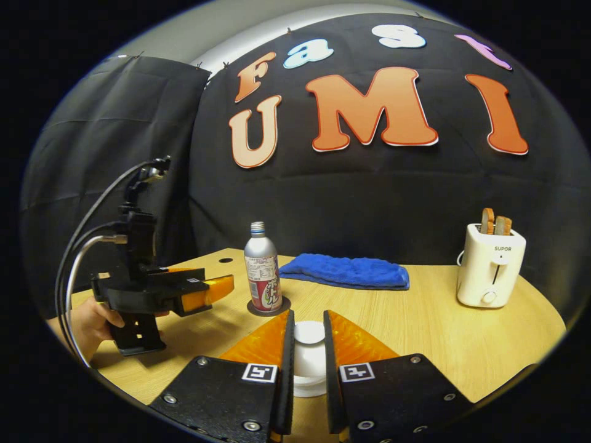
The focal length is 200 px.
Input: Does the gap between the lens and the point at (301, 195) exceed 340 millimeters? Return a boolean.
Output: True
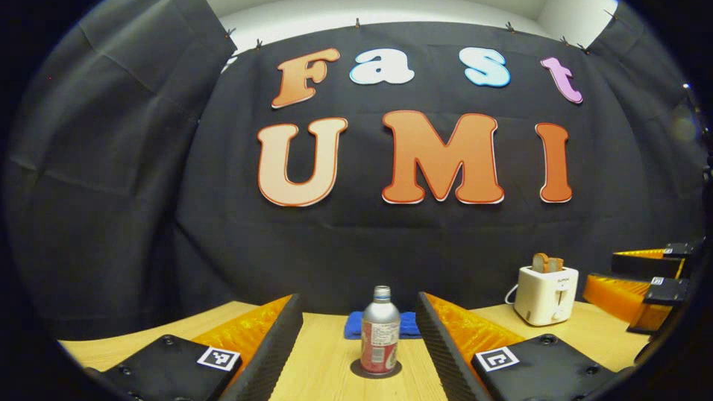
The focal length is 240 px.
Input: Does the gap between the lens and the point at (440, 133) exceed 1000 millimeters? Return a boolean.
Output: False
